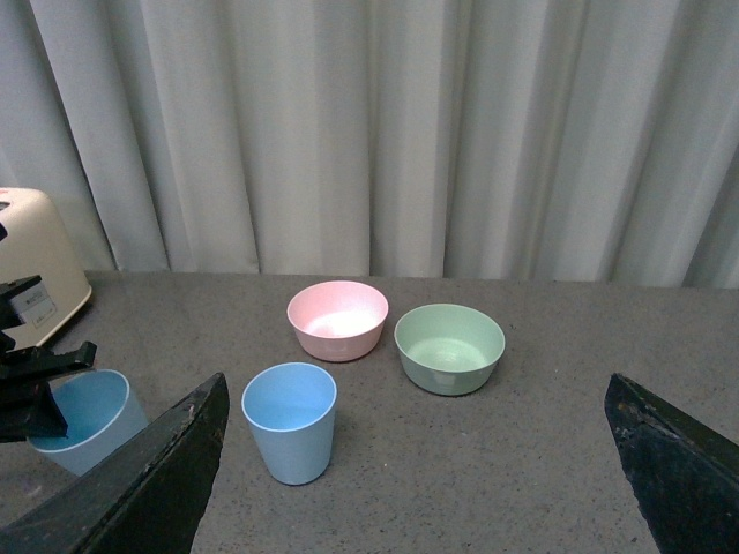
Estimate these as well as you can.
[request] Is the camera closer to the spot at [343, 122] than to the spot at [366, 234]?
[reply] yes
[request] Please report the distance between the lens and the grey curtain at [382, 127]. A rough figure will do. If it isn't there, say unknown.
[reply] 62cm
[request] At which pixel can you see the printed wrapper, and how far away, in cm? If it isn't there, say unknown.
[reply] unknown
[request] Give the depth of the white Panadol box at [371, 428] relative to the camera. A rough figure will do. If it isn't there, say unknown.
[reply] unknown
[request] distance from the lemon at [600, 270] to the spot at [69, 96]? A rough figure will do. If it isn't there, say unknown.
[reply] unknown
